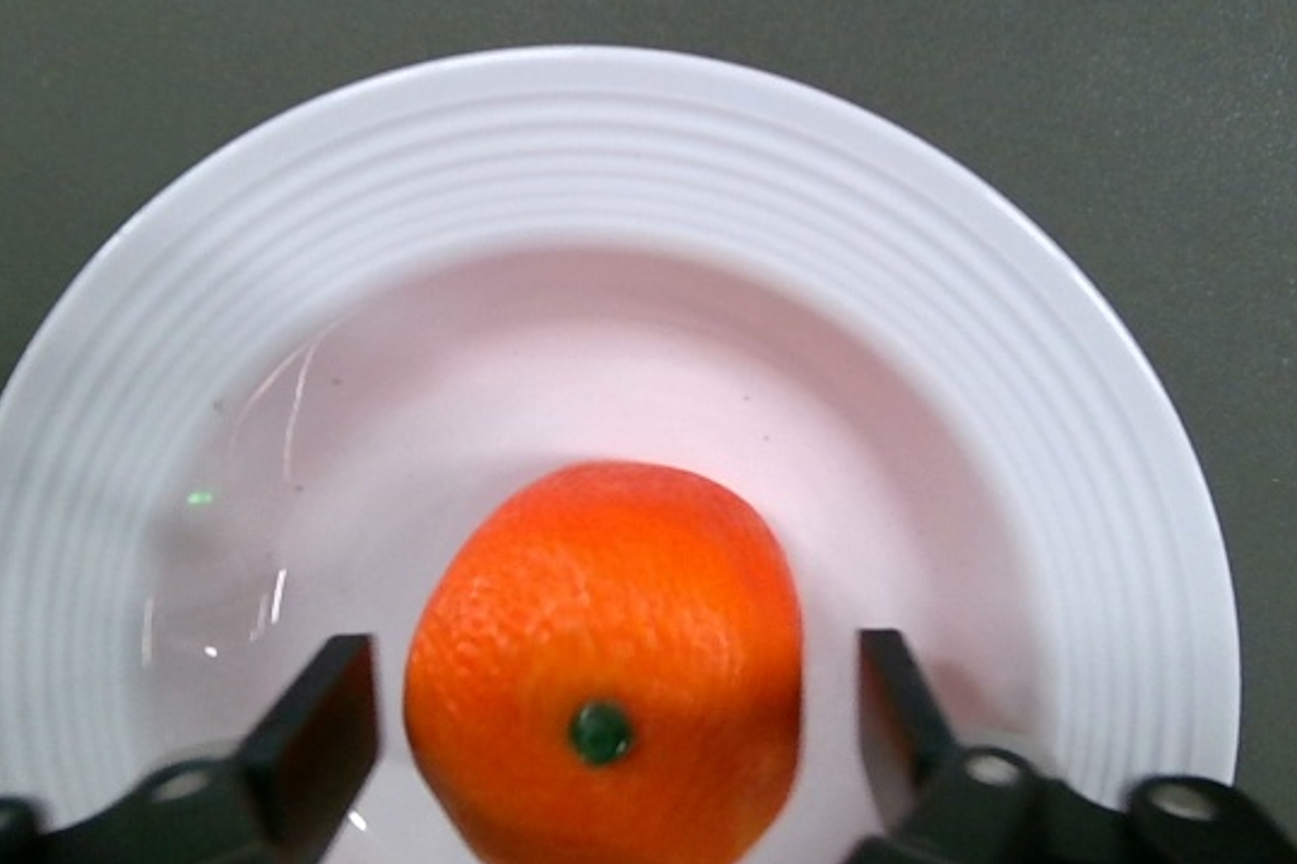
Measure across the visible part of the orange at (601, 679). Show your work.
Actual size ~ 5.8 cm
Edges: (407, 679), (800, 679)
Size in the image = 800 - 407 = 393 px
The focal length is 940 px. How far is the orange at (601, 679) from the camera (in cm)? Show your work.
Distance = focal length * actual size / size in the image = 940 * 5.8 / 393 = 13.9 cm
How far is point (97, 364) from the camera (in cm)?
15.4
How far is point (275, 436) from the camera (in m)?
0.17
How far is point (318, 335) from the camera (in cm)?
16.4
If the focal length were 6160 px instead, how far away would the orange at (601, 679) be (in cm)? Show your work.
Distance = focal length * actual size / size in the image = 6160 * 5.8 / 393 = 90.9 cm
